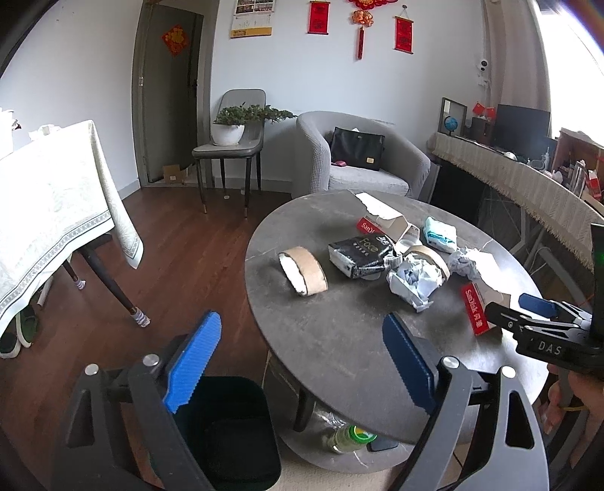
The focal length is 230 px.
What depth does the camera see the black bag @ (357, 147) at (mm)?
The camera is 1258 mm from the black bag @ (357, 147).
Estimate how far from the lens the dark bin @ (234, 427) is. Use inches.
The dark bin @ (234, 427) sits about 17.6 in away.
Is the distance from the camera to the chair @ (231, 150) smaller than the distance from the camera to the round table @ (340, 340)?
No
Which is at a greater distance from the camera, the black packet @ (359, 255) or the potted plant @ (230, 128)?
Looks like the potted plant.
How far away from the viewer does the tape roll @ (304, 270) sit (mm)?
Roughly 207 mm from the viewpoint.
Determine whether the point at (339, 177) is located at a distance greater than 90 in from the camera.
No
